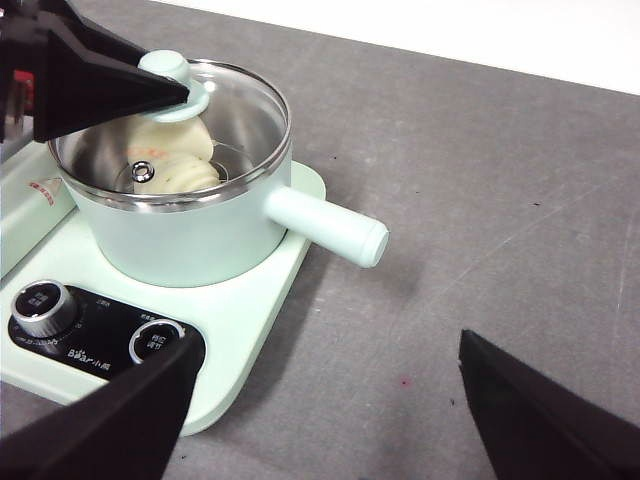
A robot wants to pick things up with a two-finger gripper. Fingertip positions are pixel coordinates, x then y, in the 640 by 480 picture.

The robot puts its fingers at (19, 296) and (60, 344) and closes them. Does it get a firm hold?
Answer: Yes

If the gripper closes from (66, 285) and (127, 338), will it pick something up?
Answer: No

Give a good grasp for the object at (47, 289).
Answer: [[40, 275], [45, 362]]

